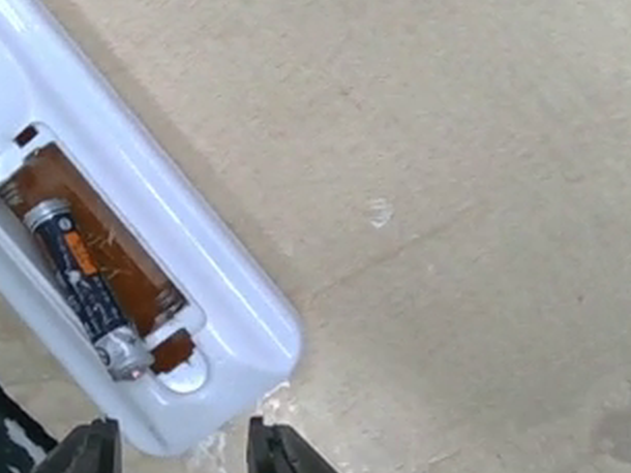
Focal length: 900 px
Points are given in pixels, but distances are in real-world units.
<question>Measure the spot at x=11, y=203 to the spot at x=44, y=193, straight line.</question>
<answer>0.8 cm</answer>
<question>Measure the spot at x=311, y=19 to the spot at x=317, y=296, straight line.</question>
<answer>6.3 cm</answer>
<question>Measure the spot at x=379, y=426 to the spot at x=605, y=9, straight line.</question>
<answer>10.6 cm</answer>
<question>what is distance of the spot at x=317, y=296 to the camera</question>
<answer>21.2 cm</answer>
